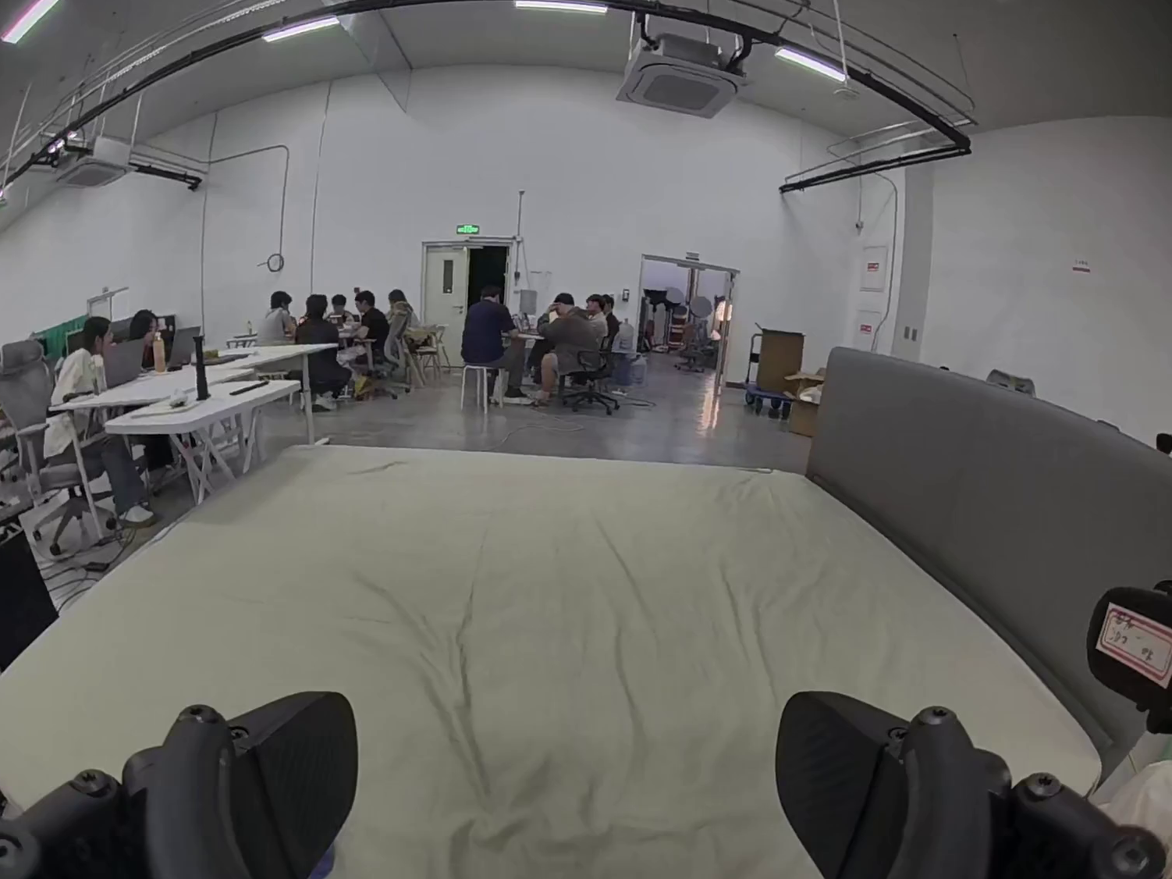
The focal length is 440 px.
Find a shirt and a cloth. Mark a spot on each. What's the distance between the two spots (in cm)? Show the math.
Shirt: pixel (485, 325), depth ≈ 392.1 cm
Cloth: pixel (277, 330), depth ≈ 403.1 cm
Gap across the image ≈ 241.1 cm
Depth gap = 403.1 - 392.1 = 11.0 cm
Distance = √(gap across the image² + depth gap²) = √(241.1² + 11.0²) = 241.4 cm
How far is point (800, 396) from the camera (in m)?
4.442
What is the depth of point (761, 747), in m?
0.487
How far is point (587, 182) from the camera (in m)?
5.944
